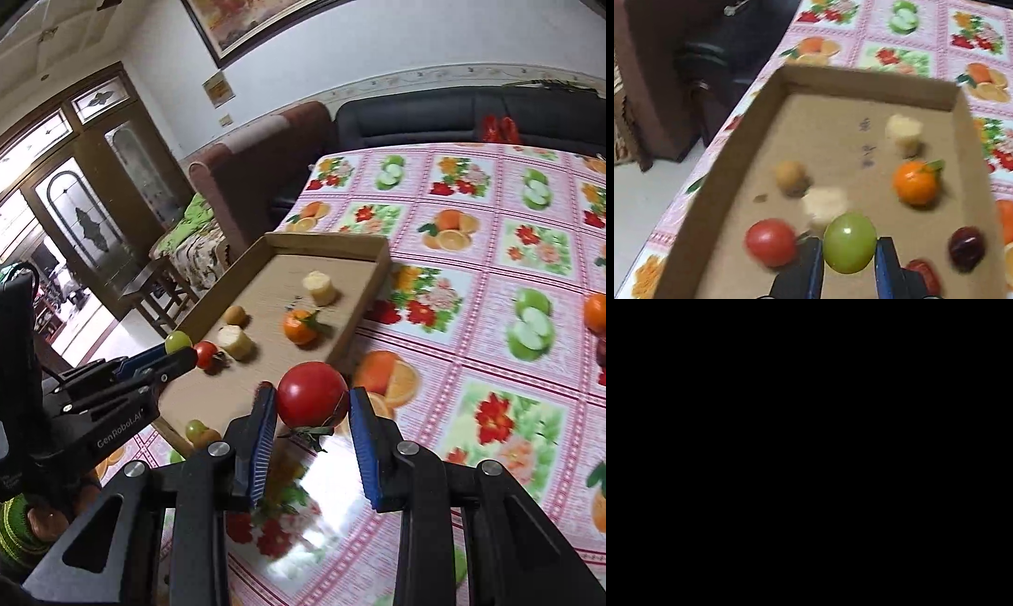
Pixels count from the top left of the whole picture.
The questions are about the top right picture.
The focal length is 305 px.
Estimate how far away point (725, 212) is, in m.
0.230
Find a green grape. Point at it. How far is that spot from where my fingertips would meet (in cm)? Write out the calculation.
Where the fingertips would meet: at (847, 248), depth ~ 13.1 cm
Green grape: at (850, 243), depth ~ 11.3 cm
Forward = object depth - fingertip depth = 11.3 - 13.1 = -1.8 cm
Right of the fingertips ~ 0.1 cm
Down from the fingertips ~ -0.7 cm
Straight-line distance = sqrt(forward**2 + right**2 + down**2) = sqrt((-1.8)**2 + 0.1**2 + (-0.7)**2) = 1.9 cm
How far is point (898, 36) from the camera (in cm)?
43.0
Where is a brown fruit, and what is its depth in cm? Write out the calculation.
Position in the image: (792, 177)
Edges: (791, 160), (791, 195)
Span in pixels = 195 - 160 = 35 px
Actual span ~ 2.8 cm
Depth = focal length * actual span / span in pixels = 305 * 2.8 / 35 = 24.4 cm
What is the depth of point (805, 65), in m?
0.324
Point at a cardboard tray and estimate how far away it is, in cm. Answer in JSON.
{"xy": [868, 86], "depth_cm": 32.8}
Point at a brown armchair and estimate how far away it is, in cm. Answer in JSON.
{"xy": [666, 43], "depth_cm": 104.2}
